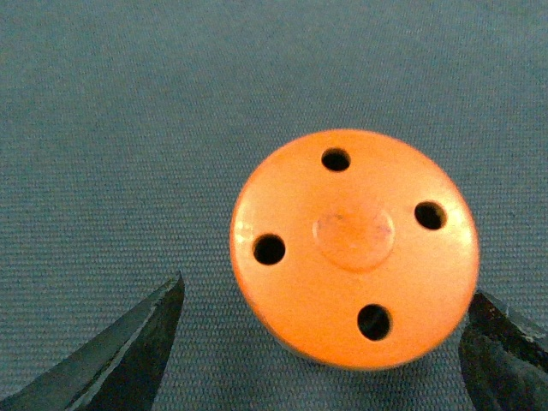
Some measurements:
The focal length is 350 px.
So how far away from us is the orange cap in this picture?
Maybe 6.9 cm.
From this photo, how wide is the orange cap?
5.4 cm
